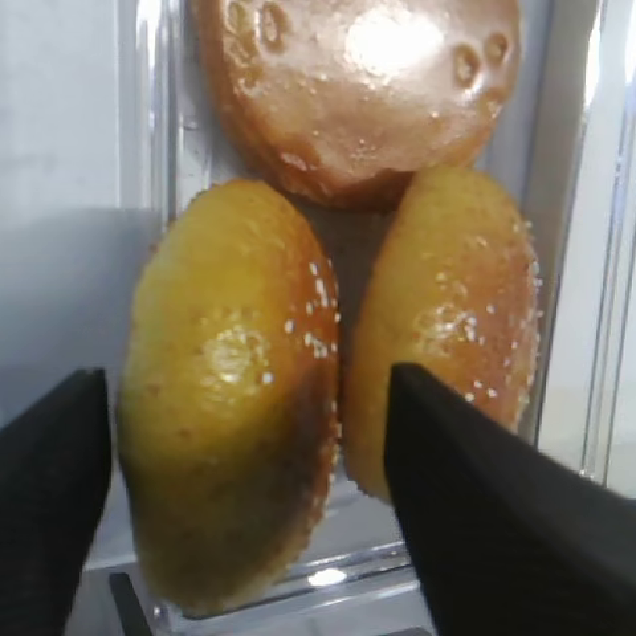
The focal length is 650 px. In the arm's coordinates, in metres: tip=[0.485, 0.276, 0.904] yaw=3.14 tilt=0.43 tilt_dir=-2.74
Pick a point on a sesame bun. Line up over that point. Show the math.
Sesame bun: at (227, 396)
Spot straight below the gripper: (248, 437)
Offset right in the image: about -0.008 m
Offset up in the image: about 0.013 m
Image right, in the arm's axes = (cos(yaw), sin(yaw)) = (cos(3.14), sin(3.14)) = (-1.000, 0.002)
Image up, in the arm's axes = (-sin(yaw), cos(yaw)) = (-0.002, -1.000)
Move = offset right * image right + offset up * image up = -0.008 * (-1.000, 0.002) + 0.013 * (-0.002, -1.000) = (0.008, -0.013) m
Target = tip + move = (0.485, 0.276) + (0.008, -0.013) = (0.493, 0.263) m
Distance to move = sqrt(0.008^2 + (-0.013)^2) = 0.015 m
Lined up already (within 0.02 m)? 0.015 < 0.02, so yes
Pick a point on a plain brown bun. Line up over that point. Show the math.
Plain brown bun: at (361, 78)
Spot straight below the gripper: (248, 437)
Offset right in the image: about 0.055 m
Offset up in the image: about 0.071 m
Image right, in the arm's axes = (cos(yaw), sin(yaw)) = (cos(3.14), sin(3.14)) = (-1.000, 0.002)
Image up, in the arm's axes = (-sin(yaw), cos(yaw)) = (-0.002, -1.000)
Move = offset right * image right + offset up * image up = 0.055 * (-1.000, 0.002) + 0.071 * (-0.002, -1.000) = (-0.055, -0.071) m
Target = tip + move = (0.485, 0.276) + (-0.055, -0.071) = (0.430, 0.205) m
Distance to move = sqrt((-0.055)^2 + (-0.071)^2) = 0.090 m
Lined up already (within 0.02 m)? 0.090 >= 0.02, so no
